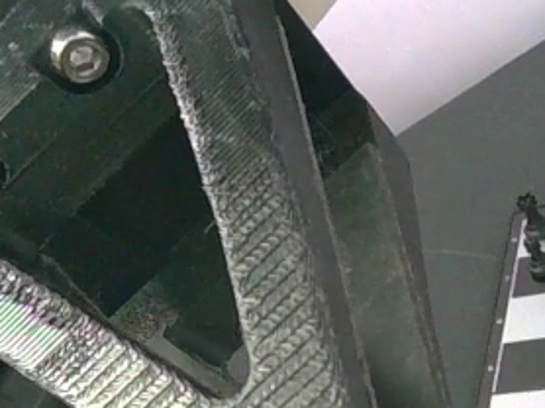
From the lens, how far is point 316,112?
13.4 centimetres

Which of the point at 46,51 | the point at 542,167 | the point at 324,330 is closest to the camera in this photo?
the point at 324,330

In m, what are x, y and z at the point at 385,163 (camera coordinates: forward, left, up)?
(0.125, -0.018, 0.006)

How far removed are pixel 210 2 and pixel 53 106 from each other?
0.083 ft

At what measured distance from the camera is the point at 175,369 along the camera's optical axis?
0.08m

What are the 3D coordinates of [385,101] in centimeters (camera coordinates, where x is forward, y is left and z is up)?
(72.3, -10.5, 9.4)

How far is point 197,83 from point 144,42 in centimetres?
1.5

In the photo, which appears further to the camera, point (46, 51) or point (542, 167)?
point (542, 167)

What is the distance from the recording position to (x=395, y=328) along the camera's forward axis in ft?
0.34

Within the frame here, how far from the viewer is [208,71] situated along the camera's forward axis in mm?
88

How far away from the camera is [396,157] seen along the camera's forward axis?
0.13m

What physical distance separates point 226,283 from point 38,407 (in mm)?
296

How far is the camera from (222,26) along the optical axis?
0.09 m

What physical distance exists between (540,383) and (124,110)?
309mm

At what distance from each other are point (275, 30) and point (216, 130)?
0.064 feet

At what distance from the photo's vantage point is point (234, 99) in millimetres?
85

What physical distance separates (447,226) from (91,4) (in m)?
0.45

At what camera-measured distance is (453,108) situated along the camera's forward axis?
2.089 feet

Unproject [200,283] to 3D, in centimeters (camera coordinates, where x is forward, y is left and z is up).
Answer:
(13.1, 1.2, -1.4)

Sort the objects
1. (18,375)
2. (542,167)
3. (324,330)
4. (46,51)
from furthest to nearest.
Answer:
(542,167) → (18,375) → (46,51) → (324,330)

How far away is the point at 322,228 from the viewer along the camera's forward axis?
0.08 m
